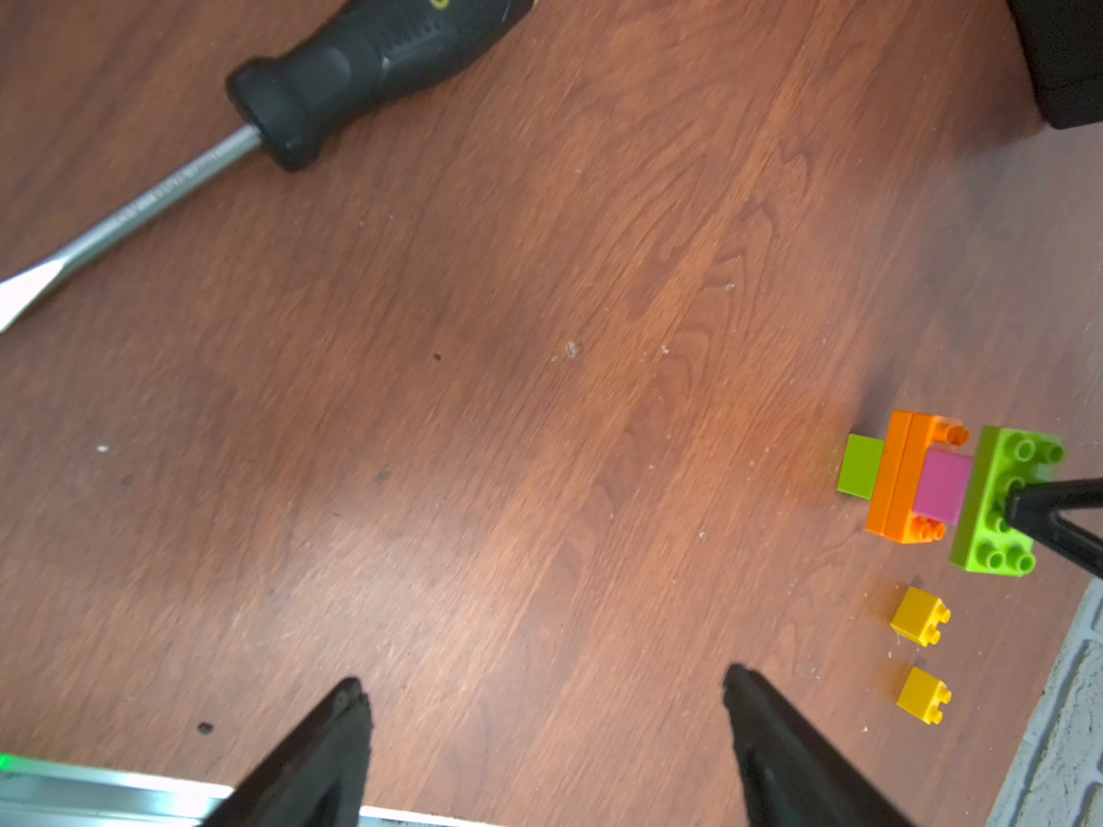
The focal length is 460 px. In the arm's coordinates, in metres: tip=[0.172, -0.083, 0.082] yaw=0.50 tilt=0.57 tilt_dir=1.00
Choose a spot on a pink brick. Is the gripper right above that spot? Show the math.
Pink brick: pixel (943, 484)
Spot straight below the gripper: (444, 535)
Offset right in the image ≈ 0.243 m
Offset up in the image ≈ -0.008 m, ignoring height (the point only appears above the landing spot because of the viewpoint)
Image right, in the arm's axes = (cos(yaw), sin(yaw)) = (cos(0.50), sin(0.50)) = (0.878, 0.479)
Image up, in the arm's axes = (-sin(yaw), cos(yaw)) = (-0.479, 0.878)
Move = offset right × image right + offset up × image up = 0.243 × (0.878, 0.479) + (-0.008) × (-0.479, 0.878) = (0.217, 0.109) m
Target = tip + move = (0.172, -0.083) + (0.217, 0.109) = (0.389, 0.026) m
Distance to move = √(0.217² + 0.109²) = 0.243 m
Lined up (within 0.02 m)? 0.243 ≥ 0.02, so no
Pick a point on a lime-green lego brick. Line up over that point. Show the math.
Lime-green lego brick: pixel (1016, 457)
Spot straight below the gripper: (444, 535)
Offset right in the image ≈ 0.264 m
Offset up in the image ≈ 0.007 m
Image right, in the arm's axes = (cos(yaw), sin(yaw)) = (cos(0.50), sin(0.50)) = (0.878, 0.479)
Image up, in the arm's axes = (-sin(yaw), cos(yaw)) = (-0.479, 0.878)
Move = offset right × image right + offset up × image up = 0.264 × (0.878, 0.479) + 0.007 × (-0.479, 0.878) = (0.228, 0.133) m
Target = tip + move = (0.172, -0.083) + (0.228, 0.133) = (0.400, 0.050) m
Distance to move = √(0.228² + 0.133²) = 0.264 m
Lined up before the move (within 0.02 m)? 0.264 ≥ 0.02, so no
